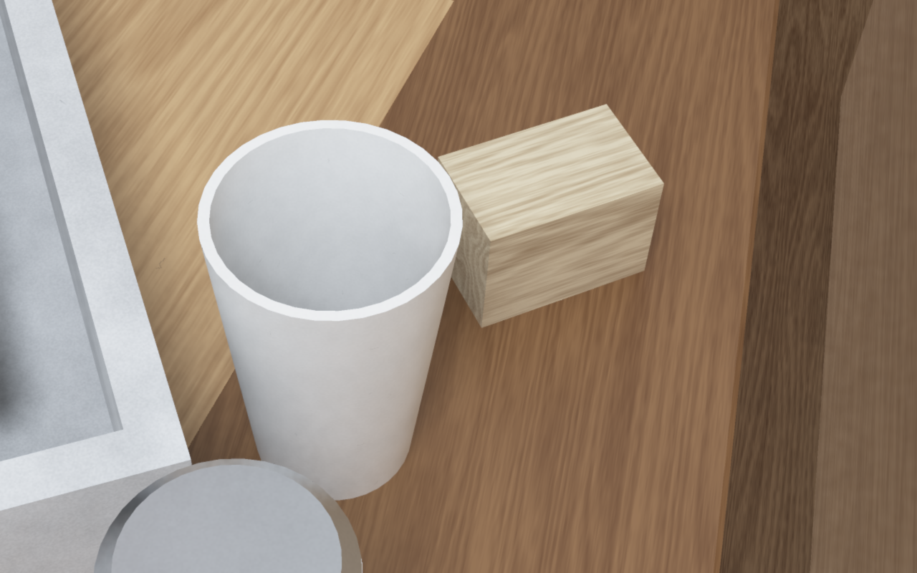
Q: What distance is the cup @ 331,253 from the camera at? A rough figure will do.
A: 471 millimeters.
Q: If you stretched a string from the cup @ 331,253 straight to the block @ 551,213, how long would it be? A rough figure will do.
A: Straight line: 73 millimeters.
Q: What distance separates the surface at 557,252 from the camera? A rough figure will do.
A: About 513 millimeters.
